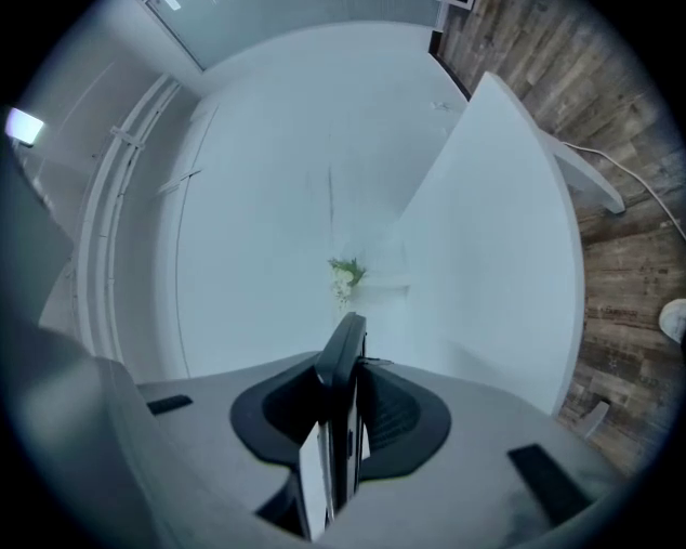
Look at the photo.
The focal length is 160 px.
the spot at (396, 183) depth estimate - 72 centimetres
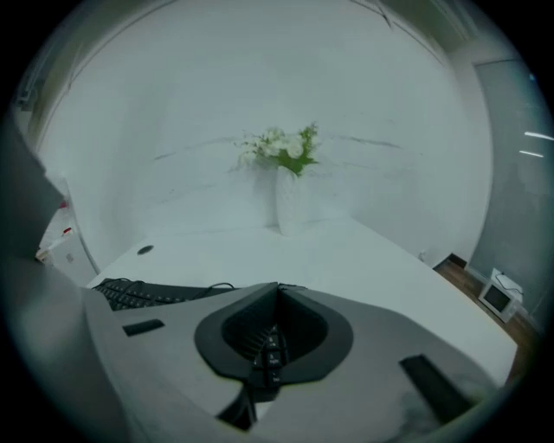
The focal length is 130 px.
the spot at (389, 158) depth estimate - 47 centimetres
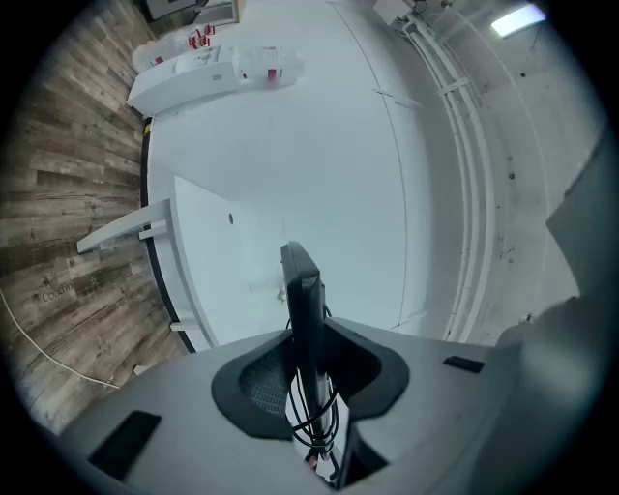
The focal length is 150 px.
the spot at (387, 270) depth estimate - 132 centimetres
